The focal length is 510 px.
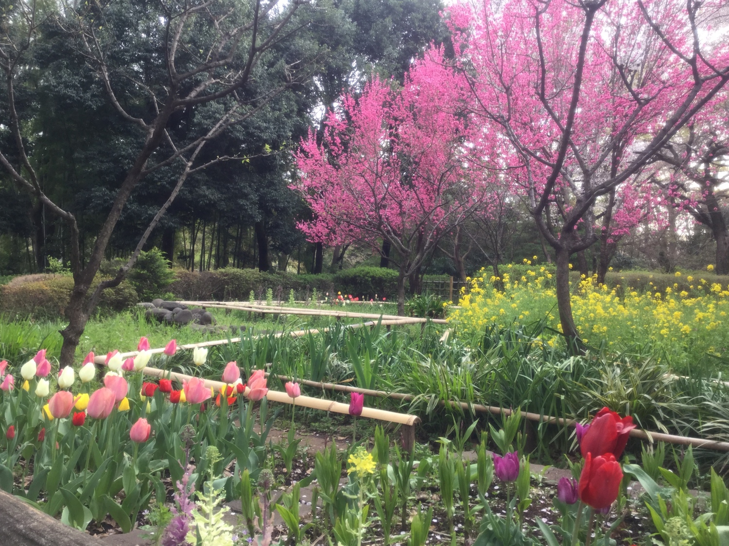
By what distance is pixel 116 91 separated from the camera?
14984mm

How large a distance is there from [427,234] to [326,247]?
19100 millimetres

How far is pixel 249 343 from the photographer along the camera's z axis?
12.7ft

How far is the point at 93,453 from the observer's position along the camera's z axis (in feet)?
6.07

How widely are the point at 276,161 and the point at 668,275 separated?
1216 centimetres

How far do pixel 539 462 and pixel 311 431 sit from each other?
138 centimetres

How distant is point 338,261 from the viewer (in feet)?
82.4

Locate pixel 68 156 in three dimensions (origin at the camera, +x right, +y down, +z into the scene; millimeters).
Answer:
(-10551, -4172, 18000)

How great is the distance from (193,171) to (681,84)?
686cm

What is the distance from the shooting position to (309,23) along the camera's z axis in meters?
3.18

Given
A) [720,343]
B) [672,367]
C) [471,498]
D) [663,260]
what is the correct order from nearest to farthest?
[471,498], [672,367], [720,343], [663,260]

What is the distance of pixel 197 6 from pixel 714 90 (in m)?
3.54

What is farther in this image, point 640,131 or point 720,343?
point 640,131

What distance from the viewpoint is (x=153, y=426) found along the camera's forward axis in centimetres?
224

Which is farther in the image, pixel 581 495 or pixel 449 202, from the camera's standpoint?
pixel 449 202

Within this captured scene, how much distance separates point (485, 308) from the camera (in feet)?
19.0

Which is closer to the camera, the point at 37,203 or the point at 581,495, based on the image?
the point at 581,495

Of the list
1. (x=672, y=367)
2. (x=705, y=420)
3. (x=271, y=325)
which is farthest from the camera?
(x=271, y=325)

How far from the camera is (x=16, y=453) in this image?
2.04 meters

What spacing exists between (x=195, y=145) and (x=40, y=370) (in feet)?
7.57

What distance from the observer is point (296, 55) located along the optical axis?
15977 mm

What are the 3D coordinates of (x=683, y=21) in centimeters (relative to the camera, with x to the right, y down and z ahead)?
(403, -318, 638)

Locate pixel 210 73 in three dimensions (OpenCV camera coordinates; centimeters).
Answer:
(-131, -169, 428)
